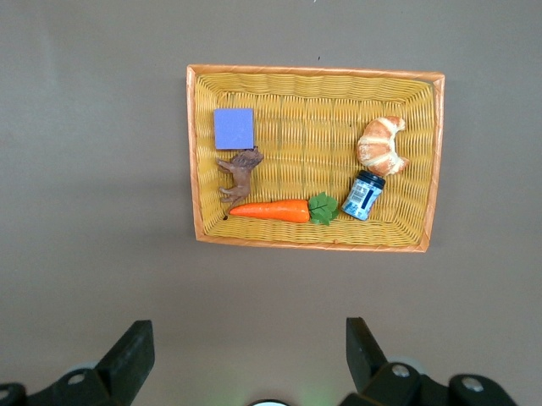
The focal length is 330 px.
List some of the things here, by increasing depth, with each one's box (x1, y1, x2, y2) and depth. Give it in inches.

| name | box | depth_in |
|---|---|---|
| blue square block | [214, 108, 254, 150] | 20.0 |
| croissant | [357, 116, 409, 176] | 20.8 |
| blue jar | [341, 170, 385, 221] | 21.4 |
| brown animal figurine | [217, 146, 264, 213] | 21.9 |
| yellow wicker basket | [187, 65, 445, 252] | 22.3 |
| orange carrot | [230, 200, 311, 223] | 22.3 |

